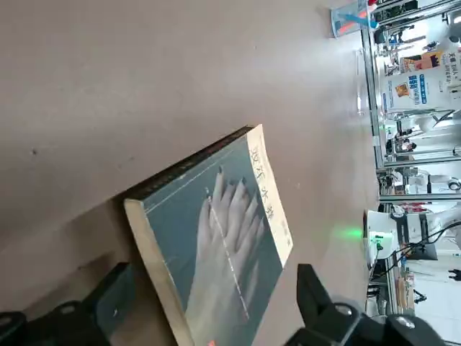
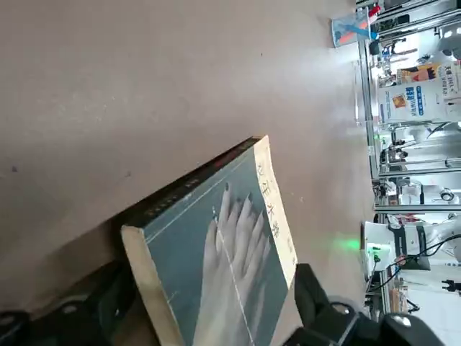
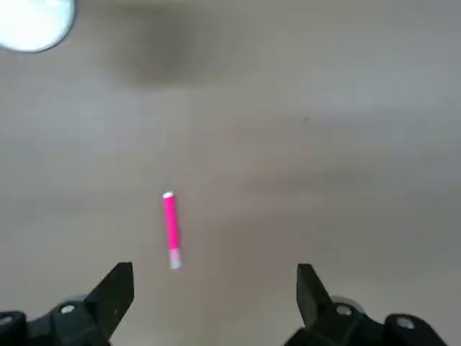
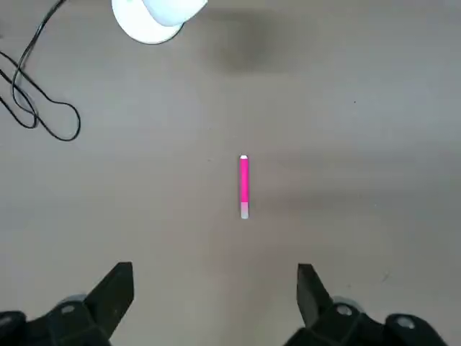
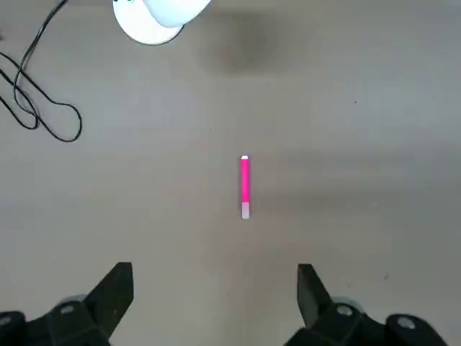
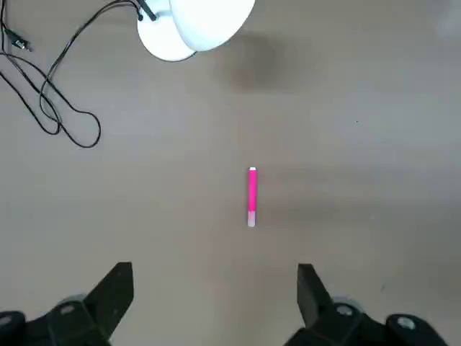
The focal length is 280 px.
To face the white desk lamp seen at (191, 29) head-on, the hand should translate 0.043 m to the left and 0.200 m up.
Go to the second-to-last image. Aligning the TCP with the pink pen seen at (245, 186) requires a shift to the right.
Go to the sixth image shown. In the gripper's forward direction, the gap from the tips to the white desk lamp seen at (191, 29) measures 0.196 m.
